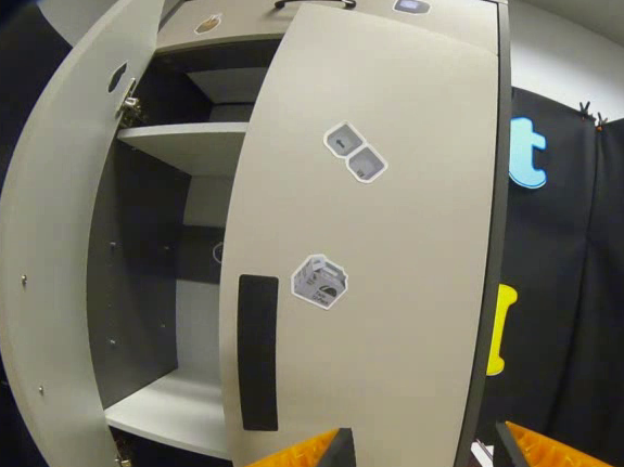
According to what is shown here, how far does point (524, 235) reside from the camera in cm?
93.8

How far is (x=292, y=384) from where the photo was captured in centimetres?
30.2

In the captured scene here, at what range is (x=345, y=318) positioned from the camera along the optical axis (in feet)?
1.021

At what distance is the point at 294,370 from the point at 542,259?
0.975m

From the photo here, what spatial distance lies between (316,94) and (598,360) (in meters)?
1.155

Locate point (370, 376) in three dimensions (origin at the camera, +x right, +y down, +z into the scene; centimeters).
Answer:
(5.1, 15.7, 30.7)

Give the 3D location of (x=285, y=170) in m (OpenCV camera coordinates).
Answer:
(-0.026, -0.066, 0.322)

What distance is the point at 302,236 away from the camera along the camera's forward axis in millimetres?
316

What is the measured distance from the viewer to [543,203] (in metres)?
0.950

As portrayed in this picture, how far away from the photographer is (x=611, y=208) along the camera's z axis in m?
0.845

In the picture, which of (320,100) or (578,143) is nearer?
(320,100)

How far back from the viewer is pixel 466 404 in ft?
0.998

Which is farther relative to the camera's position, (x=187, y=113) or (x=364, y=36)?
(x=187, y=113)

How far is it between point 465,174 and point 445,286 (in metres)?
0.134

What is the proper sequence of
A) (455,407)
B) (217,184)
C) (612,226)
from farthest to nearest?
(612,226)
(217,184)
(455,407)

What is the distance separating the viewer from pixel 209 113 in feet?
2.210

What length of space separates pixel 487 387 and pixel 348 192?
0.952 metres

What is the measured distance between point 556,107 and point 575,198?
428 millimetres

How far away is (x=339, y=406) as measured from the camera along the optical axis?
302mm

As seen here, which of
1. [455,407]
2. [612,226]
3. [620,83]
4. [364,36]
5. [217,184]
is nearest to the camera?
[455,407]

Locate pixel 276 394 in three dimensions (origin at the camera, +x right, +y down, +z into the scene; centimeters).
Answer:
(-4.3, 16.9, 29.9)

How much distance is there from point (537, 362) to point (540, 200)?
0.627 m

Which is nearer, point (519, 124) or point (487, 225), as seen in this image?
point (487, 225)
